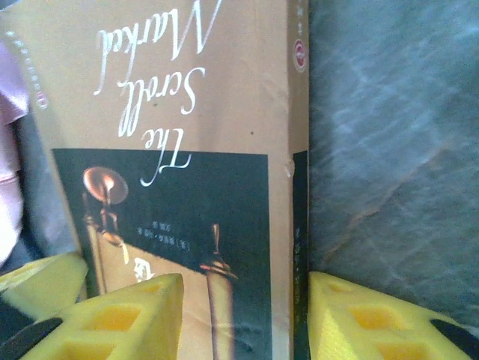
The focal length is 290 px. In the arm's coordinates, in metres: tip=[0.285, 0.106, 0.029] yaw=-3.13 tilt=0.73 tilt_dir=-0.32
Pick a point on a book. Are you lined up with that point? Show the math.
Book: at (172, 150)
Going straight down, the gripper lands at: (244, 287)
Gap right in the image ≈ -0.030 m
Gap up in the image ≈ 0.041 m
Image right, in the arm's axes = (cos(yaw), sin(yaw)) = (cos(-3.13), sin(-3.13)) = (-1.000, -0.012)
Image up, in the arm's axes = (-sin(yaw), cos(yaw)) = (0.012, -1.000)
Move = gap right * image right + gap up * image up = -0.030 * (-1.000, -0.012) + 0.041 * (0.012, -1.000) = (0.030, -0.041) m
Goal = tip + move = (0.285, 0.106) + (0.030, -0.041) = (0.315, 0.065) m
Length of the move = sqrt(0.030^2 + (-0.041)^2) = 0.051 m
Lined up (within 0.02 m)? 0.051 >= 0.02, so no
